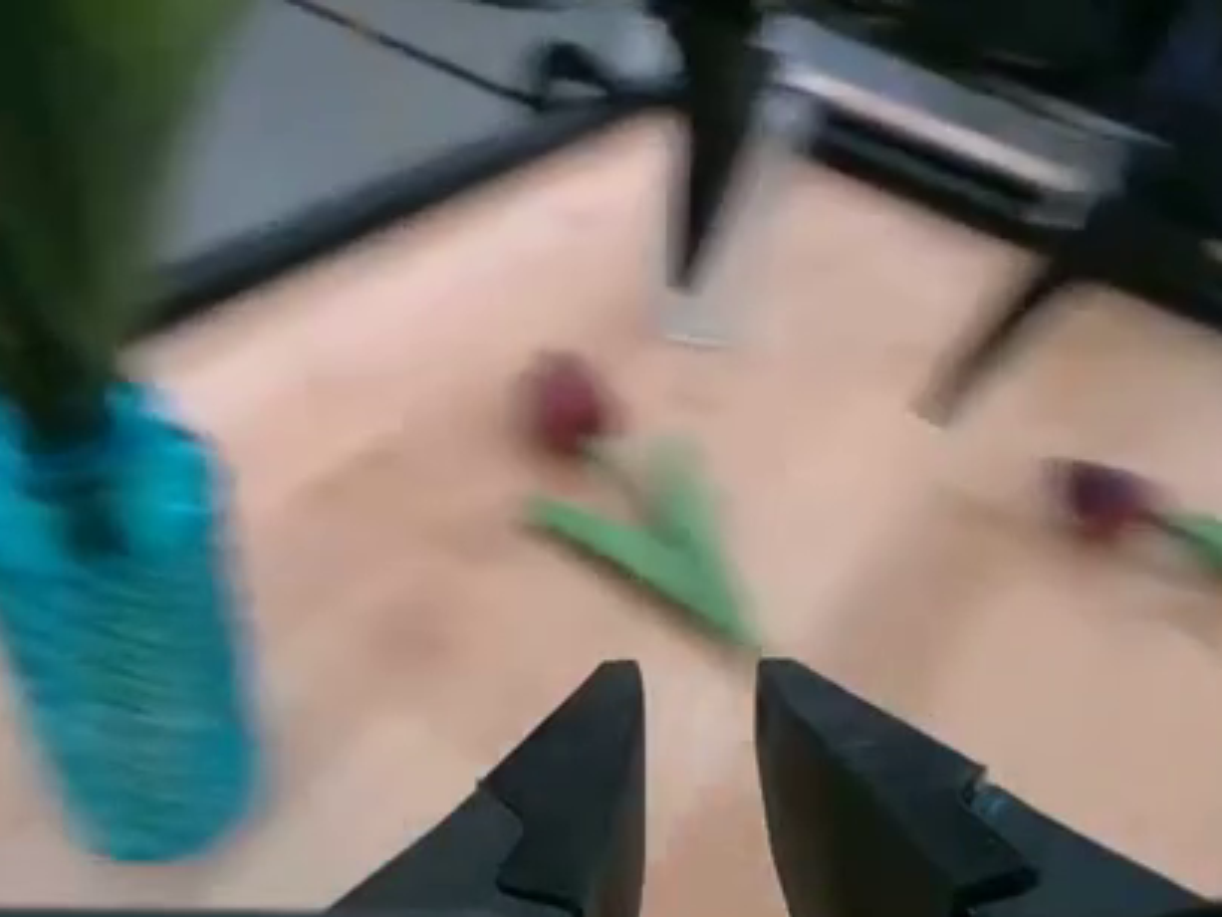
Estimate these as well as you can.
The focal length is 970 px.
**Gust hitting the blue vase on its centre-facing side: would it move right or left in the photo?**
Left

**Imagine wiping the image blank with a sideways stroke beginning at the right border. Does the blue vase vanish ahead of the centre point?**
No

